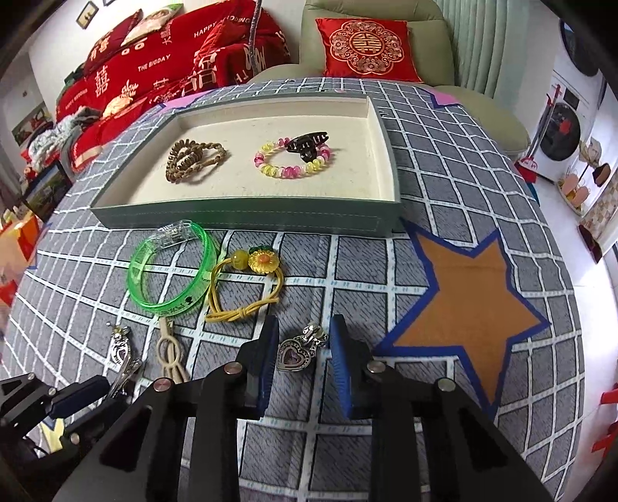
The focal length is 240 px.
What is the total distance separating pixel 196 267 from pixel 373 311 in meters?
0.125

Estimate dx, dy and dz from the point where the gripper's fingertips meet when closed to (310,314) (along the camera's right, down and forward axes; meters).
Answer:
(0.003, -0.007, 0.008)

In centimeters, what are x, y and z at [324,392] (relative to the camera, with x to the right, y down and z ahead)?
(1.1, 6.9, 11.3)

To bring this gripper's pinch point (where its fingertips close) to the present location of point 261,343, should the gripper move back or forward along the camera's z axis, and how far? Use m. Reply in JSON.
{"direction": "back", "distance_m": 0.036}

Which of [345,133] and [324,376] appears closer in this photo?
[324,376]

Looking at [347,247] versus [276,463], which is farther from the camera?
[347,247]

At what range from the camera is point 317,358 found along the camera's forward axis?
0.123 m

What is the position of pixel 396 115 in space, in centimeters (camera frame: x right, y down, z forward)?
(13.4, -21.3, 27.4)

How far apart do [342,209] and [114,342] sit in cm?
19.1

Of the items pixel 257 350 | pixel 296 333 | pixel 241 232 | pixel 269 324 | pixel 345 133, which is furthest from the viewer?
pixel 345 133

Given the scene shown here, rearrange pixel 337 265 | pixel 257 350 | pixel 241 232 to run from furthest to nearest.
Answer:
pixel 241 232, pixel 337 265, pixel 257 350

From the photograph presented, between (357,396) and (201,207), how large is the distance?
15.0cm

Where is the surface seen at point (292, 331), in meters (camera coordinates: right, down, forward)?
(-0.006, 0.039, 0.133)

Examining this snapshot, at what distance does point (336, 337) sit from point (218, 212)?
0.381 ft

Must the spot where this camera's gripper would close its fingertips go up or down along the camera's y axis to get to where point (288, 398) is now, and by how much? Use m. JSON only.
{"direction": "down", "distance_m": 0.036}

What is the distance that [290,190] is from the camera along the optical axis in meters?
0.190

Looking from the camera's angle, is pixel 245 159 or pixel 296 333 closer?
pixel 296 333

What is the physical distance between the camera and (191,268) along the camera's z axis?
0.161m

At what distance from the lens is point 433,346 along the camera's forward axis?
0.120 meters

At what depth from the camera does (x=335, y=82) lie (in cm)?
36.4

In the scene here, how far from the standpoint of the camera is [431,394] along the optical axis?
6.3cm

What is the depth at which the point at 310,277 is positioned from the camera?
0.149 meters

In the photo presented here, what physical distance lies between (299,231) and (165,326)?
0.113 metres

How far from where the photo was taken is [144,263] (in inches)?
6.53

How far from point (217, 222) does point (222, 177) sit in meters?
0.066

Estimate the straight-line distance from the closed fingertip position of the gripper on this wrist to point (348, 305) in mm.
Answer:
31

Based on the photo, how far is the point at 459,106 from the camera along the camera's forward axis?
0.311 meters
